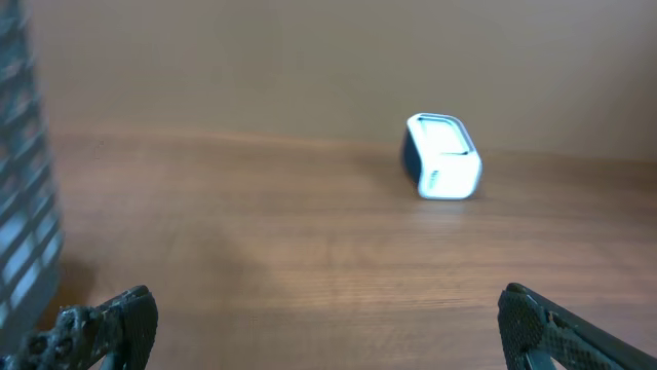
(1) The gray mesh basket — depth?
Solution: 221 mm.
